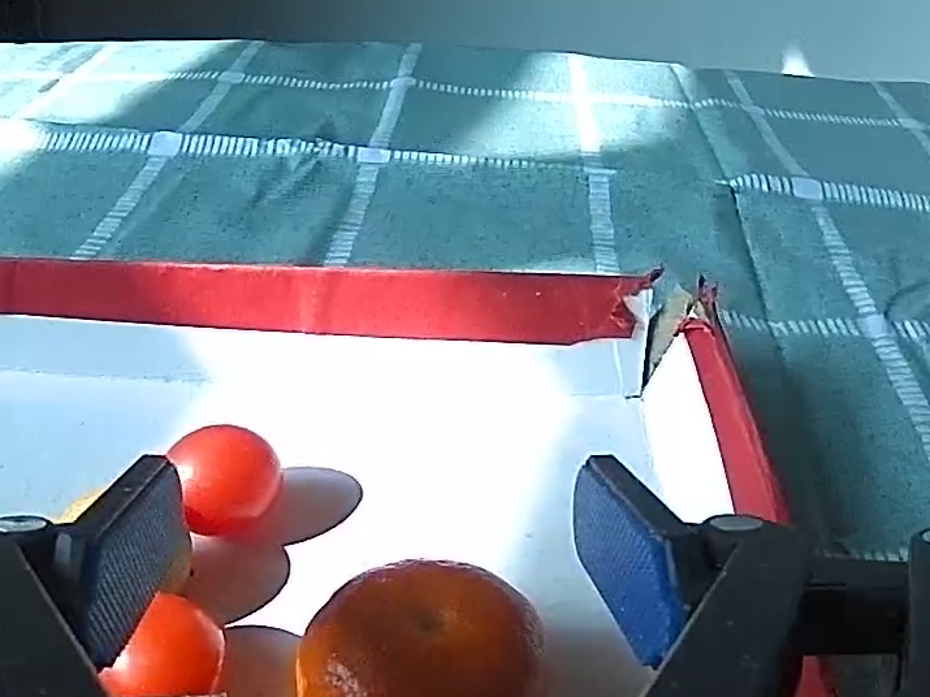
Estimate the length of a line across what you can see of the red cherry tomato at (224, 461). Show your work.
Actual span ≈ 2.4 cm
Endpoints: (214, 425), (243, 529)
Apparent span = sqrt((243 - 214)^2 + (529 - 425)^2) = 108 px
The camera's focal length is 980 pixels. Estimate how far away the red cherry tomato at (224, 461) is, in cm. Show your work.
Distance = focal length * actual span / apparent span = 980 * 2.4 / 108 = 21.8 cm
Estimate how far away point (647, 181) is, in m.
0.383
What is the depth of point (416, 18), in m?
1.080
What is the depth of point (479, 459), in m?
0.234
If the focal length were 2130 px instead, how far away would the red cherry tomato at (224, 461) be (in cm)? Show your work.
Distance = focal length * actual span / apparent span = 2130 * 2.4 / 108 = 47.3 cm
